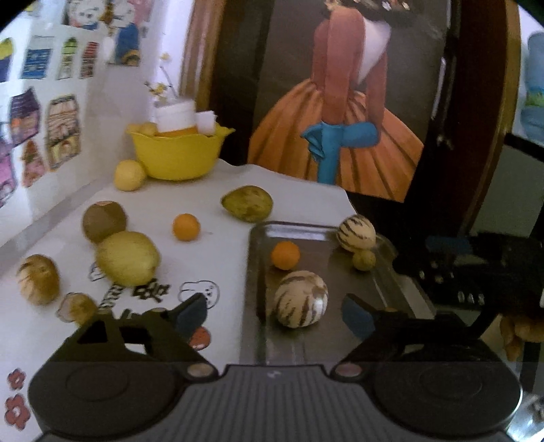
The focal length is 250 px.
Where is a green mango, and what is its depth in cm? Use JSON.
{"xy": [247, 203], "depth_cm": 34.6}
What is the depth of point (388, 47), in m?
0.579
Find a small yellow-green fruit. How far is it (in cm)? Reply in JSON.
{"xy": [363, 260], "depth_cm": 29.6}
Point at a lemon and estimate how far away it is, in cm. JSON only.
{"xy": [129, 175], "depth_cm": 37.5}
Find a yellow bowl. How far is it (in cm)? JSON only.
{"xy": [177, 153], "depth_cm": 39.5}
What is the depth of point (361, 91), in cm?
67.0
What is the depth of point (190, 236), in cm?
29.8
